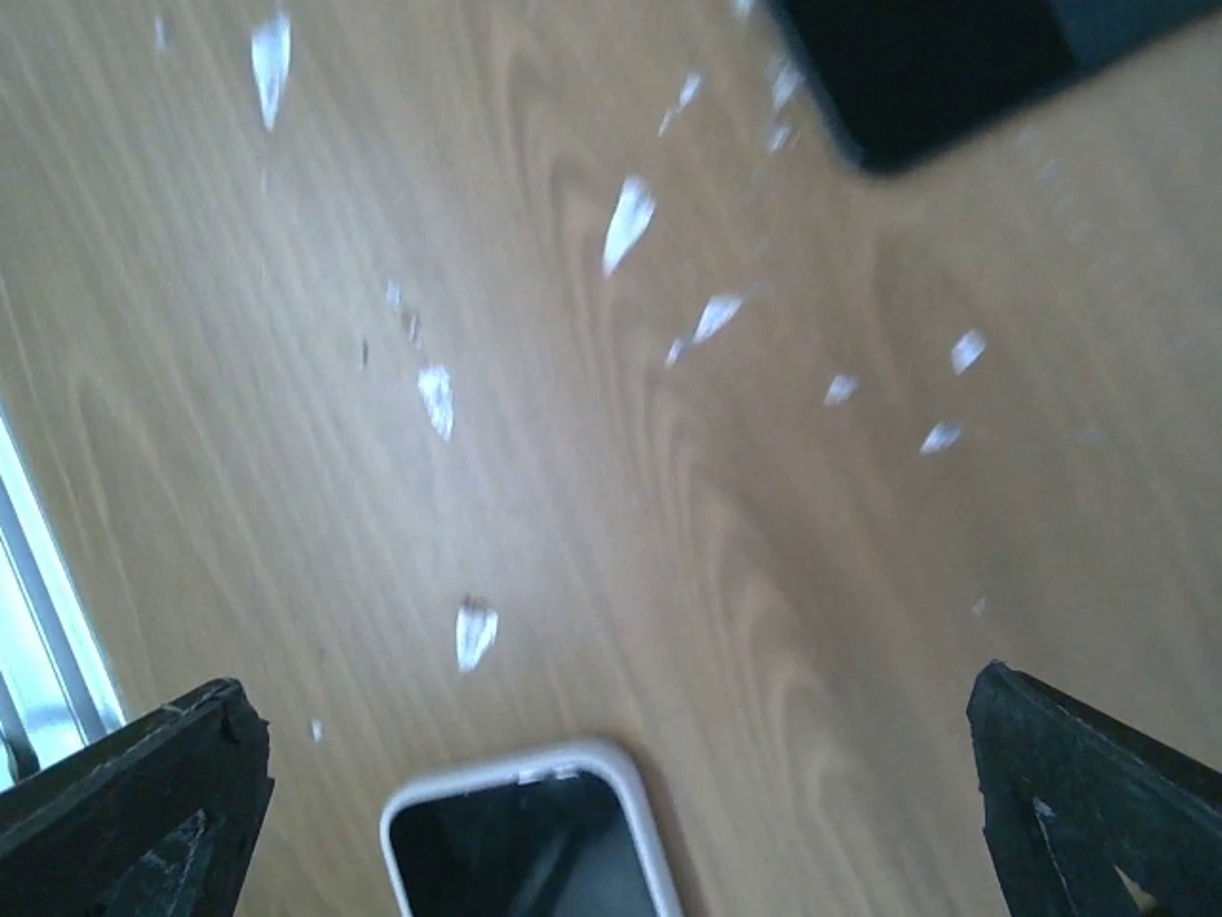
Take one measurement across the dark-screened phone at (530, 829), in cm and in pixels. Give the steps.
Actual span ≈ 7.9 cm
Edges: (380, 829), (657, 829)
Span in pixels = 657 − 380 = 277 px
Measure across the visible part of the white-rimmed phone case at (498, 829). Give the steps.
Actual span ≈ 7.9 cm
Edges: (380, 829), (657, 829)
Span in pixels = 657 − 380 = 277 px
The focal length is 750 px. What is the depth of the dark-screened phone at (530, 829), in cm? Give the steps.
Distance = focal length × actual span ÷ span in pixels = 750 × 7.9 ÷ 277 = 21.4 cm
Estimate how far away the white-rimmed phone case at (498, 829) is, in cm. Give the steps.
Distance = focal length × actual span ÷ span in pixels = 750 × 7.9 ÷ 277 = 21.4 cm
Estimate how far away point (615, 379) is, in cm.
19.9
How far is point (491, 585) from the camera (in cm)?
20.9
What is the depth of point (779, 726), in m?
0.19
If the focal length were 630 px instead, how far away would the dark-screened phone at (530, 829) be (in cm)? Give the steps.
Distance = focal length × actual span ÷ span in pixels = 630 × 7.9 ÷ 277 = 18.0 cm
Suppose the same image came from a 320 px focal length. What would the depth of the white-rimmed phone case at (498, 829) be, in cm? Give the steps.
Distance = focal length × actual span ÷ span in pixels = 320 × 7.9 ÷ 277 = 9.1 cm
